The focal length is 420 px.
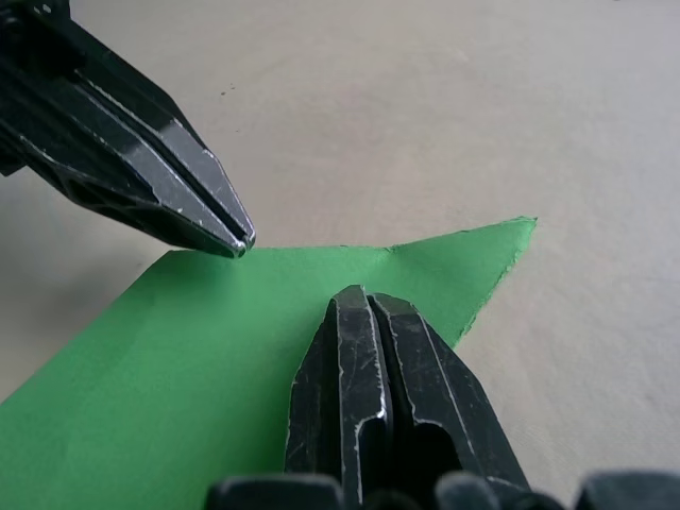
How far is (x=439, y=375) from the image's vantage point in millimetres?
66

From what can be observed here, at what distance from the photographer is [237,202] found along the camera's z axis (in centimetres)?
10.6

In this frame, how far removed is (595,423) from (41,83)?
14.4 centimetres

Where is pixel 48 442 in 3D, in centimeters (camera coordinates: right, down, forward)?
(-6.6, 4.3, 9.3)

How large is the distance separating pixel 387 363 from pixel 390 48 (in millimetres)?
154

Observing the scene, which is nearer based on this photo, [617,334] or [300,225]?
[617,334]

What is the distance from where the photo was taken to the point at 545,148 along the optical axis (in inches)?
5.05

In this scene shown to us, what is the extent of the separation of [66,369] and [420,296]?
0.09 metres

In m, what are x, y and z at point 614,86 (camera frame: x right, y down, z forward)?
(0.092, -0.056, 0.137)

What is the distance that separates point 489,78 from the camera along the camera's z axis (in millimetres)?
152

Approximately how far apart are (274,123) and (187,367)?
103 mm

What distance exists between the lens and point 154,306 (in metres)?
0.11

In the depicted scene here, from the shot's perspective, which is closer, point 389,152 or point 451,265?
point 451,265

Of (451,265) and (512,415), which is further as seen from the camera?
(451,265)

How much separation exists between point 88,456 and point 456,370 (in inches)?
3.17

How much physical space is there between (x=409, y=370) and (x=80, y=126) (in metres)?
0.09

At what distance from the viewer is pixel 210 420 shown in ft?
0.29

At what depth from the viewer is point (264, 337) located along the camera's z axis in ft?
0.33

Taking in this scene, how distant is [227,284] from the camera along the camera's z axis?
0.12 m

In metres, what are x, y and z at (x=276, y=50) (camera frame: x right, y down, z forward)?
(-0.030, -0.097, 0.198)

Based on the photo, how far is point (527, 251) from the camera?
0.11 metres
